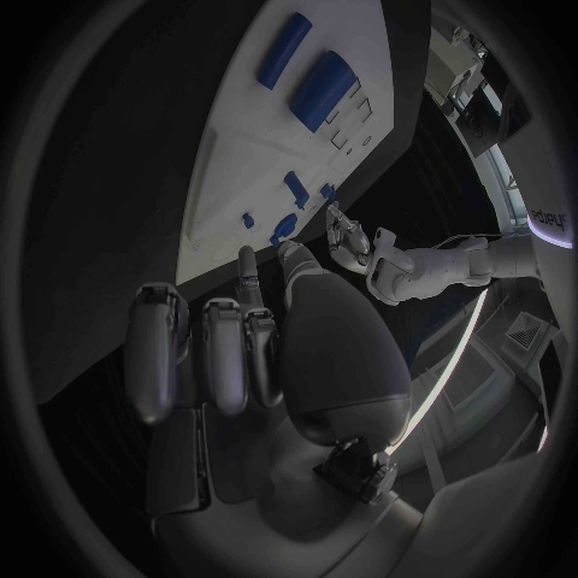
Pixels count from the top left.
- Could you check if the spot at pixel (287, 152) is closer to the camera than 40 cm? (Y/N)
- Y
